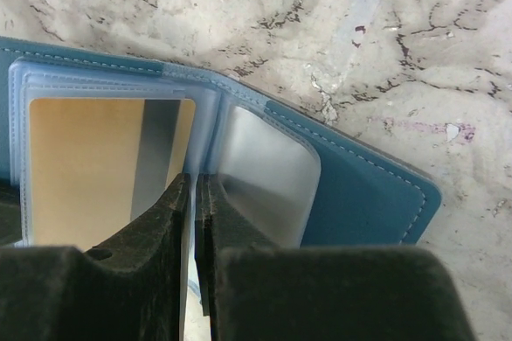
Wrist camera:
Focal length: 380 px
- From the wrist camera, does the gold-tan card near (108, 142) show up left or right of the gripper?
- To grasp the gold-tan card near (108, 142), the jaws have to slide left.
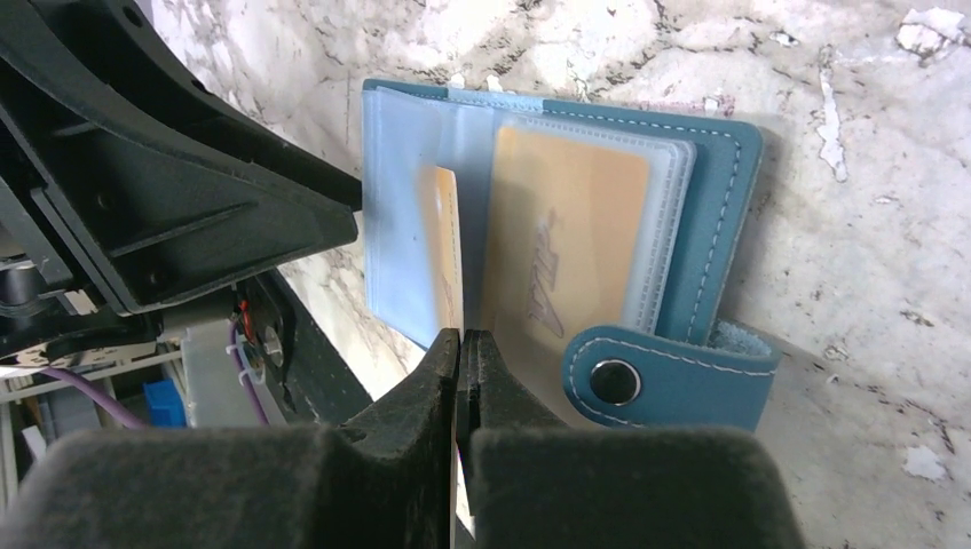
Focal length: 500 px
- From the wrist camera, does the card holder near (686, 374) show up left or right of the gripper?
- To grasp the card holder near (686, 374), the jaws have to slide right.
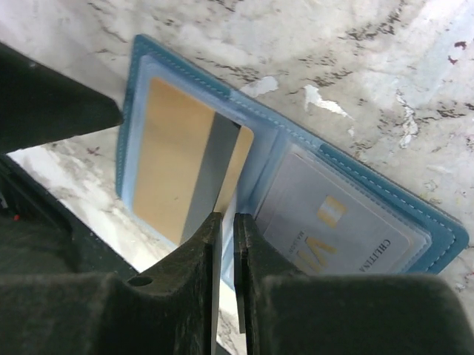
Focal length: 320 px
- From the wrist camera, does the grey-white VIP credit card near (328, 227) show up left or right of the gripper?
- To grasp the grey-white VIP credit card near (328, 227), the jaws have to slide right.
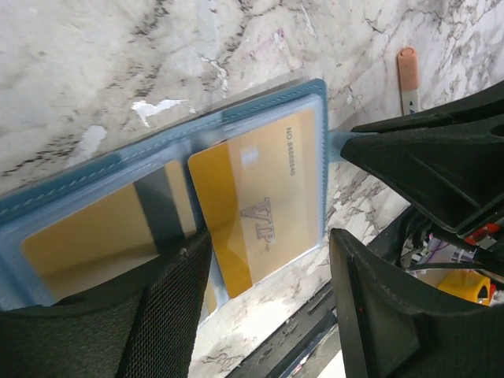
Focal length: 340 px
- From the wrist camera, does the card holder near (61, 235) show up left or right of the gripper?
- To grasp the card holder near (61, 235), the jaws have to slide left.
